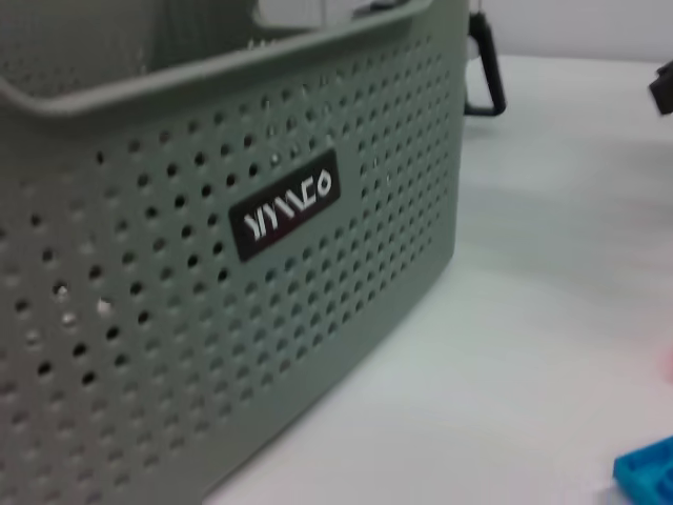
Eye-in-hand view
How far away from the viewer does point [617, 183] sit? No need to be exact. Don't use digits.

four hundred eighty-five millimetres

depth of point [651, 403]
No need to be exact. Don't use digits.

two hundred seventy-six millimetres

Checking: how far is point [549, 424] from my camera right now? No need to be exact. Don't use digits.

two hundred sixty-nine millimetres

